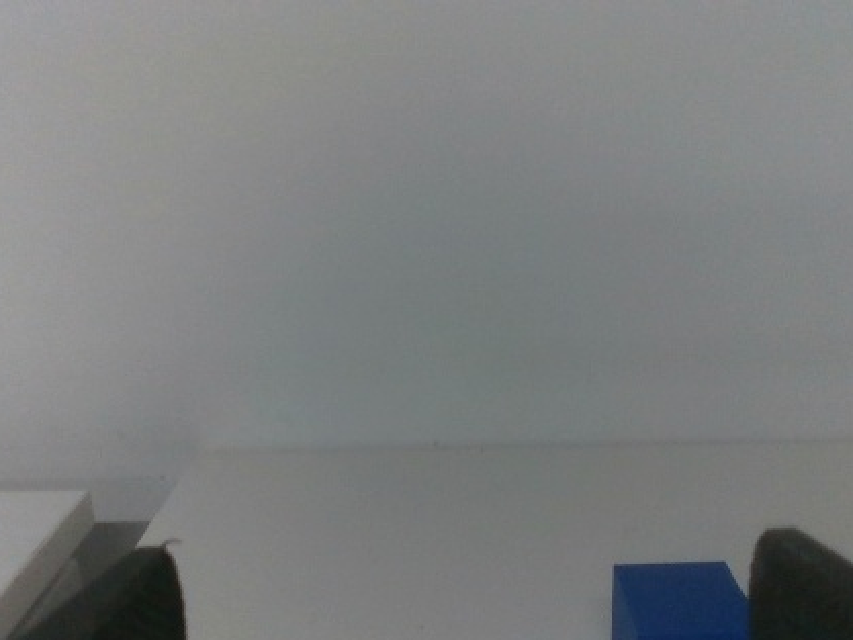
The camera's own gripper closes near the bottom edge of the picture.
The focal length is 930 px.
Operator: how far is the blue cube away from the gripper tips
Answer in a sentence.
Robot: The distance from the fingertips to the blue cube is 28.7 cm.
